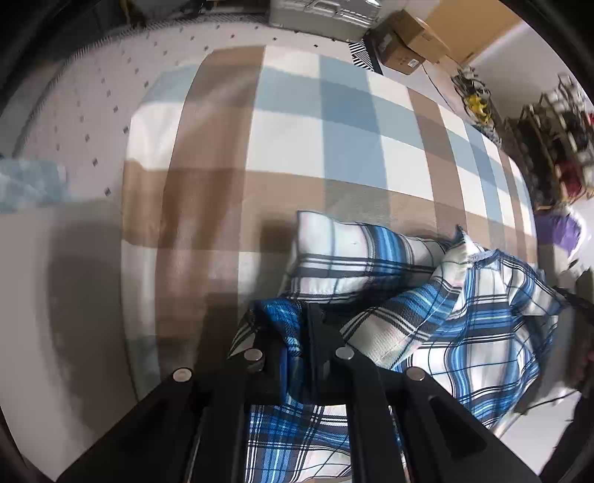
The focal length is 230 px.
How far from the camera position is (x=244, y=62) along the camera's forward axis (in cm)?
16.1

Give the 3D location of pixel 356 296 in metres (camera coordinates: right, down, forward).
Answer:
(0.036, 0.026, 0.136)

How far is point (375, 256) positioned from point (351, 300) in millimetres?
31

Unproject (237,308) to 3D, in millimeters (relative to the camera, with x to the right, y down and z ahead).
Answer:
(-44, 39, 158)

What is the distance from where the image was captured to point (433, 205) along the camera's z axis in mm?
209

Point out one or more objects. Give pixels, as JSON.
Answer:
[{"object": "cardboard box", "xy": [412, 40]}, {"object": "light blue cloth", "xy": [29, 182]}, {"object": "grey case", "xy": [323, 14]}, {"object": "cluttered rack", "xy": [557, 130]}]

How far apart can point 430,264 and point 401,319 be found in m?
0.06

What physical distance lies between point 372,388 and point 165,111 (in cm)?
22.8

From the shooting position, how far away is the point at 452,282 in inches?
5.06

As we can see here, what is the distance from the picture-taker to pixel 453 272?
0.430 feet

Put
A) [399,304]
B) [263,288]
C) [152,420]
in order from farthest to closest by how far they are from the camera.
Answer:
1. [263,288]
2. [399,304]
3. [152,420]

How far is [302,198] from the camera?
172 millimetres

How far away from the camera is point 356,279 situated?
133 millimetres

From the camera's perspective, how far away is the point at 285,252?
0.17 m

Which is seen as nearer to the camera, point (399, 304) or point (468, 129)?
point (399, 304)

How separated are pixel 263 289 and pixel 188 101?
0.569 ft

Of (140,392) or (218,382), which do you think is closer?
(218,382)

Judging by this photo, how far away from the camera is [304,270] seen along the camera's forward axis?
0.416 feet
